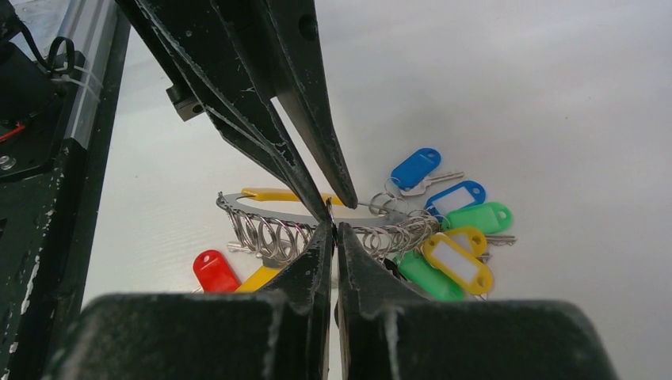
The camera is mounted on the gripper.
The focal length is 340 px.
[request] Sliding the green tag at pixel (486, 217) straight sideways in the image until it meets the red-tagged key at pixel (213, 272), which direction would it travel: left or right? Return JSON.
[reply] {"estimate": "left"}
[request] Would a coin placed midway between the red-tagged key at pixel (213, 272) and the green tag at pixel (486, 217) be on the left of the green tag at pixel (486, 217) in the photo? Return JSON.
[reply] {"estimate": "yes"}
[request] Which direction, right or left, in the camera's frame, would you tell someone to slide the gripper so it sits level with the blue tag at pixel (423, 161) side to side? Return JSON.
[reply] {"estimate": "right"}
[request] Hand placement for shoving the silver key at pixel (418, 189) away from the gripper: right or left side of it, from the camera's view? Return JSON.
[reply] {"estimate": "left"}
